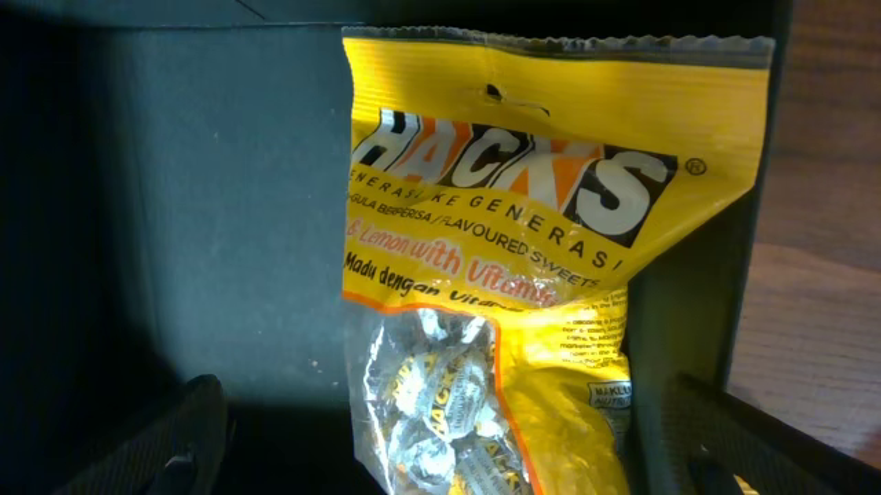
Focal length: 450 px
<question>The gripper must shift which way to line up with the yellow plastic sweet packet, left or right?</question>
<answer>Easy: right.</answer>
<question>Measured only along the gripper's pointing direction, how far away from the fingertips is the yellow plastic sweet packet? No need to be exact.</question>
<answer>Looks like 3 centimeters.</answer>
